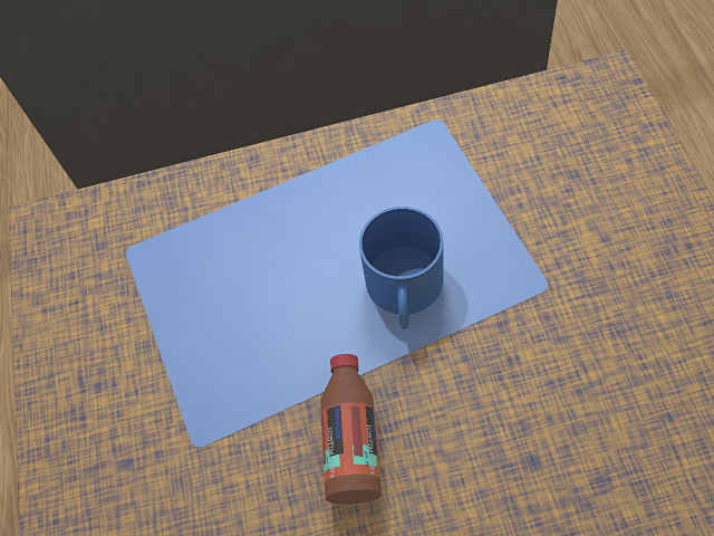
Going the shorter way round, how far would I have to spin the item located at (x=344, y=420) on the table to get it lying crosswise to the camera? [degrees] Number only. 86
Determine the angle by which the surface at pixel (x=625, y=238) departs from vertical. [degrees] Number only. 90
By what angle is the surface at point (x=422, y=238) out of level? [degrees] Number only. 90
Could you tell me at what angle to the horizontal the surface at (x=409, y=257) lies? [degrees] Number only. 0
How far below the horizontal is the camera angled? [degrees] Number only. 60
